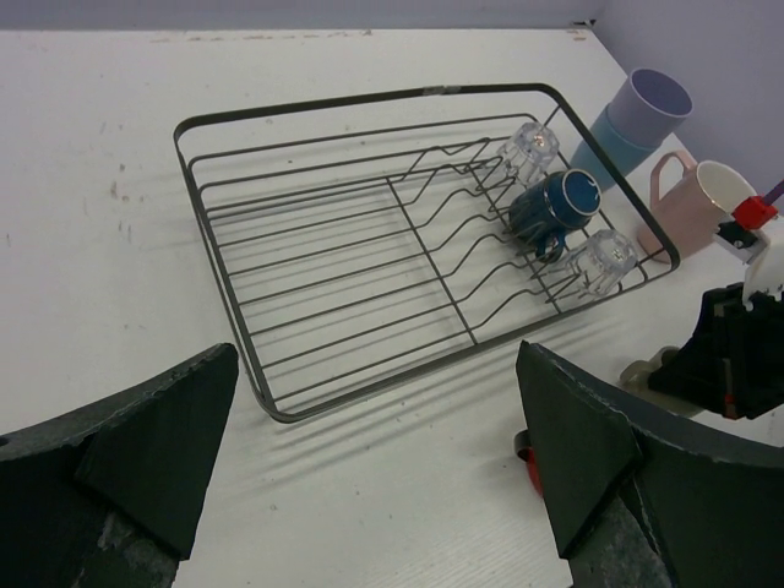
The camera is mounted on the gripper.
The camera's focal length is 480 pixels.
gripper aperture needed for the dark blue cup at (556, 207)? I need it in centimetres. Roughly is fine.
6
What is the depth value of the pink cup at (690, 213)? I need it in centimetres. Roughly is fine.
54
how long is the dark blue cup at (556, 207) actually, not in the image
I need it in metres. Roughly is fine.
0.09
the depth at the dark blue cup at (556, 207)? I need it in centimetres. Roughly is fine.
47
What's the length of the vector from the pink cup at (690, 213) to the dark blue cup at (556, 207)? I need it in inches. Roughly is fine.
7
